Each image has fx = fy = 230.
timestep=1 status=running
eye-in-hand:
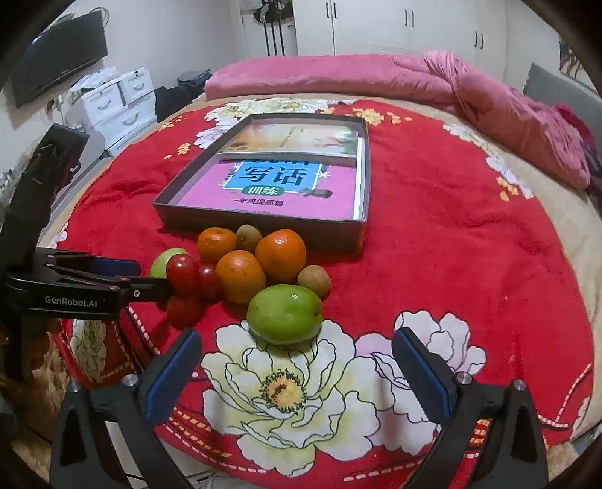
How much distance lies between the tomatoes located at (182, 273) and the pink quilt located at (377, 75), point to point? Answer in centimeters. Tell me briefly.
That's roughly 80.2 centimetres.
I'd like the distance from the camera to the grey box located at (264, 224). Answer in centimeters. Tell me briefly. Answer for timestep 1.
Estimated at 19.6 centimetres.
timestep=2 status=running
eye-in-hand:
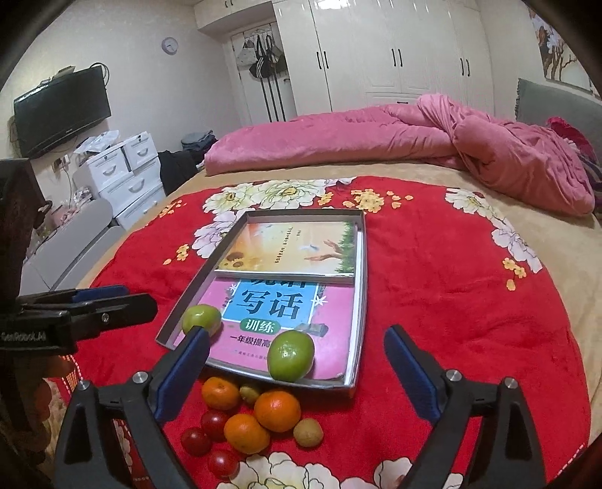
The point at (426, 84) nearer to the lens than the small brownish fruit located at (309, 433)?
no
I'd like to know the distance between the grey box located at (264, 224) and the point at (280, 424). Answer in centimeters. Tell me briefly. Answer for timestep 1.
Close to 15.8 centimetres.
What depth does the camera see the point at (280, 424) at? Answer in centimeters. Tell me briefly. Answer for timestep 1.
About 12.4 centimetres from the camera.
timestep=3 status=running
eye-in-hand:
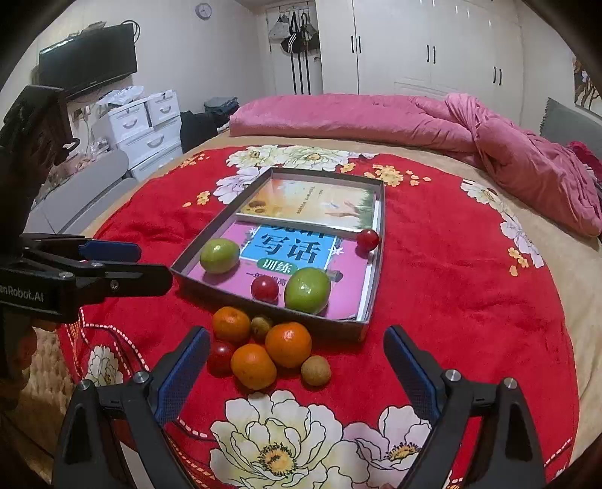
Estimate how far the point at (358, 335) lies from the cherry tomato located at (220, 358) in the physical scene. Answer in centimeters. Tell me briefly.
12.8 centimetres
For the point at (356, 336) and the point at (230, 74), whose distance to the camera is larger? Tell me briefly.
the point at (230, 74)
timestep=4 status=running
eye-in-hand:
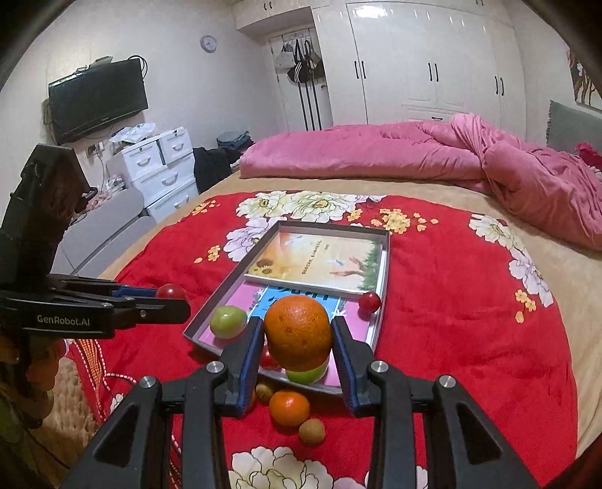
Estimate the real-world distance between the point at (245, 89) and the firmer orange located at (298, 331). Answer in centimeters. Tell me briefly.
They're about 320.9 centimetres apart.
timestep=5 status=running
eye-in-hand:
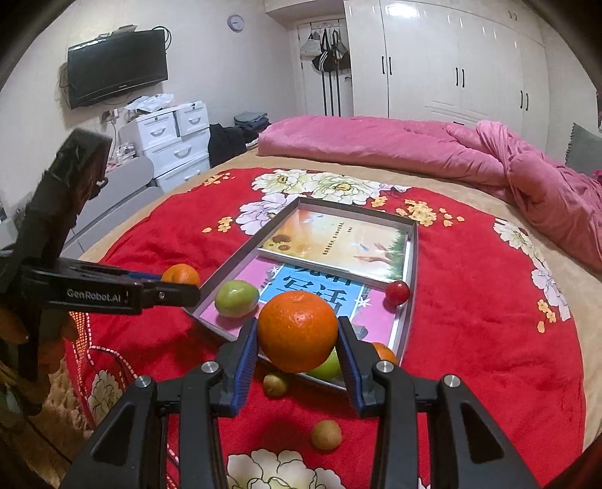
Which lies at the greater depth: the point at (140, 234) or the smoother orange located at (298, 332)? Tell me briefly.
The farther one is the point at (140, 234).
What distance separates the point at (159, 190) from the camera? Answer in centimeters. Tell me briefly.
About 114.9 centimetres from the camera.
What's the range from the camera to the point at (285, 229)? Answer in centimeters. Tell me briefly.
It's roughly 38.2 centimetres from the lens.
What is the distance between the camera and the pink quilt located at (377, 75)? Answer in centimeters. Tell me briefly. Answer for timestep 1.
53.6 centimetres, roughly.
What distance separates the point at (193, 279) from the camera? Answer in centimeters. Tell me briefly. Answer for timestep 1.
Looks like 17.2 centimetres.
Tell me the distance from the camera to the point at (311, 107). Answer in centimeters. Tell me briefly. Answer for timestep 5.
Roughly 289.6 centimetres from the viewpoint.
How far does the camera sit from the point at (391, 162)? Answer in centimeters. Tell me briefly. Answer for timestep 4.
It's roughly 65.2 centimetres from the lens.
